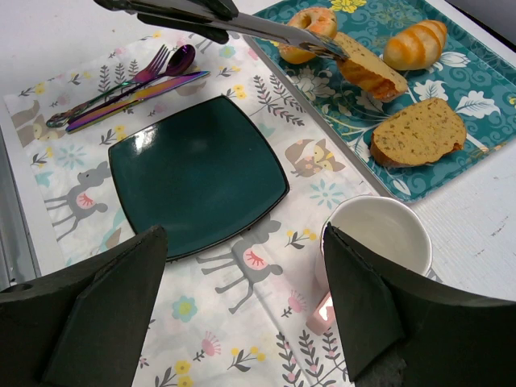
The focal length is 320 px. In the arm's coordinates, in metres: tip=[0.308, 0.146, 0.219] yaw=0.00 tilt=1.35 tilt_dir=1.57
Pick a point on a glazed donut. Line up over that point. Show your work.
Glazed donut: pixel (316, 19)
Going straight down, the gripper lands at: (257, 300)
Gap right in the image ≈ 0.081 m
Gap up in the image ≈ 0.355 m
Image right, in the arm's axes = (cos(yaw), sin(yaw)) = (cos(0.00), sin(0.00)) = (1.000, 0.000)
Image up, in the arm's axes = (-sin(yaw), cos(yaw)) = (0.000, 1.000)
Move = gap right * image right + gap up * image up = 0.081 * (1.000, 0.000) + 0.355 * (0.000, 1.000) = (0.081, 0.355) m
Goal = tip + move = (0.308, 0.146) + (0.081, 0.355) = (0.389, 0.501) m
Distance to move = sqrt(0.081^2 + 0.355^2) = 0.364 m
Already lined up (within 0.02 m)? 0.364 >= 0.02, so no
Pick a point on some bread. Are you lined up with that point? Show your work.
Bread: pixel (425, 131)
Going straight down, the gripper lands at: (257, 300)
Gap right in the image ≈ 0.202 m
Gap up in the image ≈ 0.189 m
Image right, in the arm's axes = (cos(yaw), sin(yaw)) = (cos(0.00), sin(0.00)) = (1.000, 0.000)
Image up, in the arm's axes = (-sin(yaw), cos(yaw)) = (0.000, 1.000)
Move = gap right * image right + gap up * image up = 0.202 * (1.000, 0.000) + 0.189 * (0.000, 1.000) = (0.202, 0.189) m
Goal = tip + move = (0.308, 0.146) + (0.202, 0.189) = (0.510, 0.335) m
Distance to move = sqrt(0.202^2 + 0.189^2) = 0.277 m
Lined up (within 0.02 m)? 0.277 >= 0.02, so no
